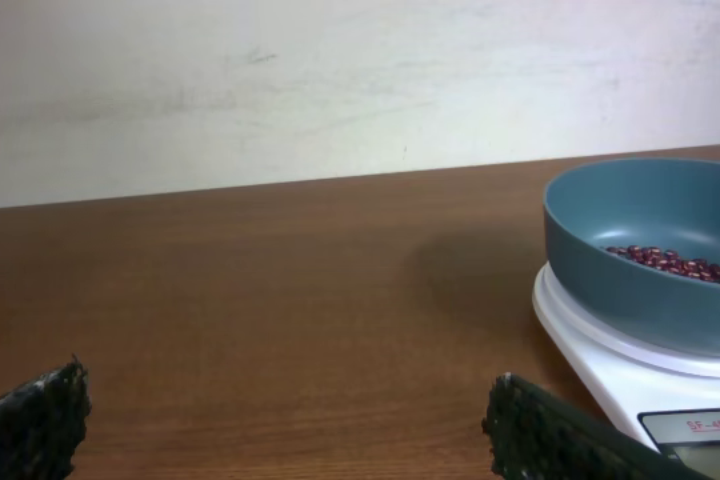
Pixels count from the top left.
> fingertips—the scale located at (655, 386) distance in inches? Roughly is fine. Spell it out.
Eleven inches.
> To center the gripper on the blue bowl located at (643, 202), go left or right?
Right.
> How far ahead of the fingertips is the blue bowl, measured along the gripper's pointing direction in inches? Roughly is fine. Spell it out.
Ten inches.
